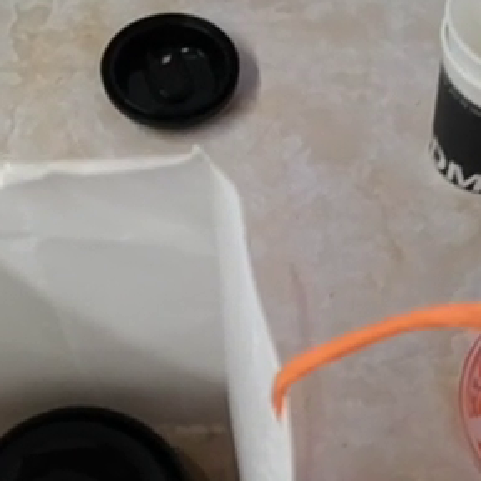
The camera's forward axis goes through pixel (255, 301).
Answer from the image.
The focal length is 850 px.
Query: In the camera's frame, with x right, y down, z forward, what is the (x, y, z) position of the black lid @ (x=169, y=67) in centimeters?
Result: [-5.8, -15.7, 55.9]
